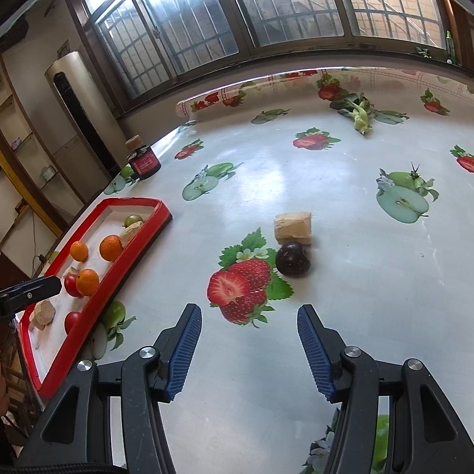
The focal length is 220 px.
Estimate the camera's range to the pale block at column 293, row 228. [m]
0.178 meters
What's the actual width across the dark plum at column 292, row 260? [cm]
2.7 centimeters
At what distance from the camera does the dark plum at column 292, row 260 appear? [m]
0.166 meters
